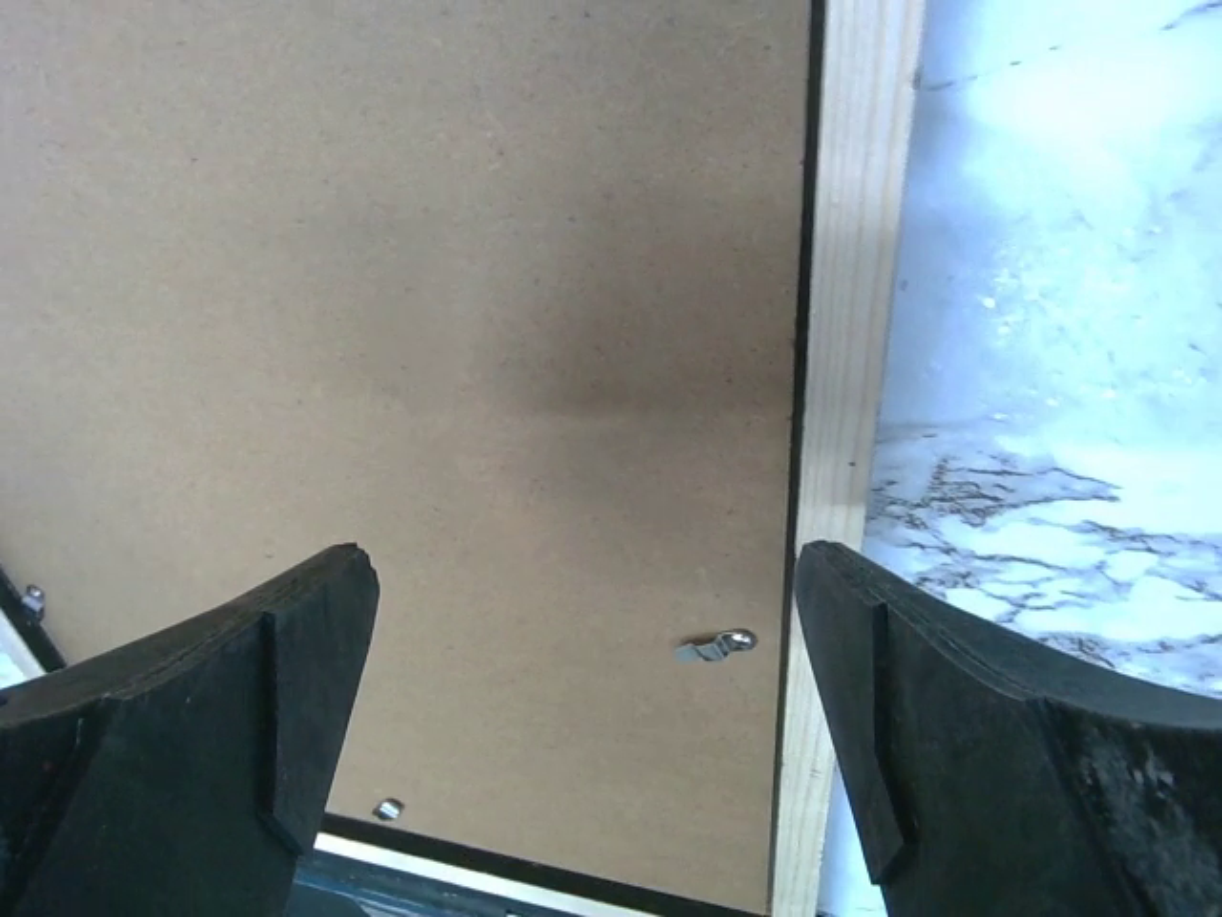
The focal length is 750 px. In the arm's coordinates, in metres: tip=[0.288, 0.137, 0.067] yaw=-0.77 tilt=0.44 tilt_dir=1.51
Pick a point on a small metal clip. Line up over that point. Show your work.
Small metal clip: pixel (732, 640)
Spot straight below the gripper: (642, 453)
Error right in the picture ≈ 0.026 m
Error up in the picture ≈ -0.056 m
Picture right, in the arm's axes = (cos(yaw), sin(yaw)) = (cos(-0.77), sin(-0.77)) = (0.718, -0.696)
Picture up, in the arm's axes = (-sin(yaw), cos(yaw)) = (0.696, 0.718)
Move = error right × picture right + error up × picture up = 0.026 × (0.718, -0.696) + (-0.056) × (0.696, 0.718) = (-0.020, -0.058) m
New position = tip + move = (0.288, 0.137) + (-0.020, -0.058) = (0.268, 0.079) m
Distance to move = √((-0.020)² + (-0.058)²) = 0.061 m
Lined up already (within 0.02 m)? 0.061 ≥ 0.02, so no
